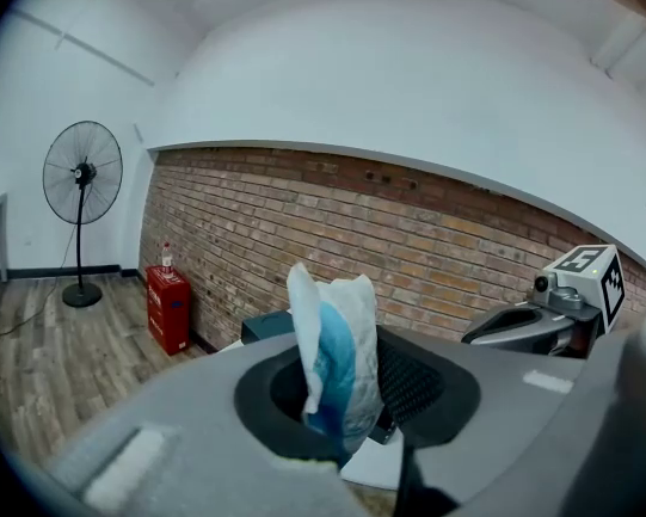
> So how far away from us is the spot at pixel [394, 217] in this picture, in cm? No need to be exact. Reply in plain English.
The estimated depth of the spot at pixel [394, 217] from the camera is 69 cm.
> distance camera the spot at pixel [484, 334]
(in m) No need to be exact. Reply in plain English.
From where the picture was taken, the spot at pixel [484, 334] is about 0.12 m away.
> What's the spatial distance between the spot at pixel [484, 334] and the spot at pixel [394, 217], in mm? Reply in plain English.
Straight-line distance, the spot at pixel [484, 334] to the spot at pixel [394, 217]: 642 mm.
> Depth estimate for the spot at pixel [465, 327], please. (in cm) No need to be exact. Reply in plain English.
The camera is separated from the spot at pixel [465, 327] by 61 cm.
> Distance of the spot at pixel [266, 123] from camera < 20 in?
No
